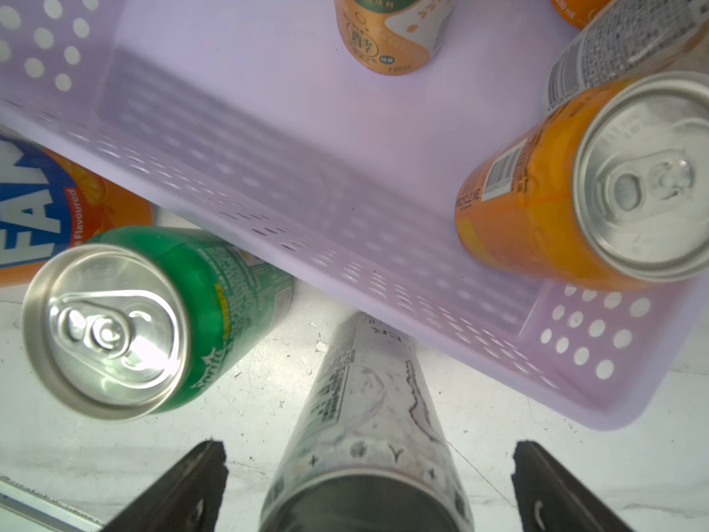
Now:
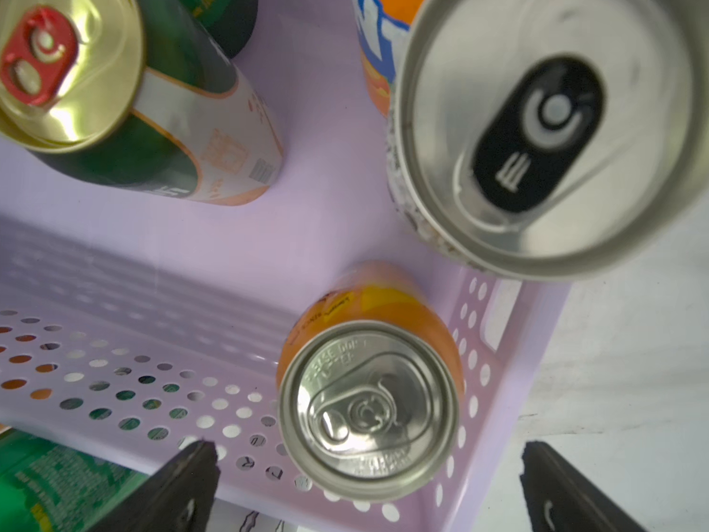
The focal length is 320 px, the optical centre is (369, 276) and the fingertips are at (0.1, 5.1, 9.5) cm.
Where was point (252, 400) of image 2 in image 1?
[378, 277]
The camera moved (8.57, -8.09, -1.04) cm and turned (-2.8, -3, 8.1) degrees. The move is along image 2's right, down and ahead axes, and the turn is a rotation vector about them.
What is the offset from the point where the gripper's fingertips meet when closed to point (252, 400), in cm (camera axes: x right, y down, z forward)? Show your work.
Match in image 1: (378, 277)
Lens distortion: small
Corrected for the turn = (378, 277) rotated by (2.8, 3, -8.1) degrees = (394, 259)
Disparity in x = 394 - 252 = 142 px
Pixels from centre = 394 - 369 = 25 px
Depth = (focal length × move right - pixels from centre × move ahead) / disparity = (320 × 8.57 - 25 × (-1.04)) / 142 = (2742.4 - (-26)) / 142 = 2768.4 / 142 = 19.5 cm
Right of the camera ≈ -7.1 cm
Down from the camera ≈ 7.0 cm
Offset = (right, down, depth) - fingertips = (-7.1, 7.0, 19.5) - (0.1, 5.1, 9.5) = (-7.2, 1.9, 10.0) cm
Is that point where the fingertips would close? no
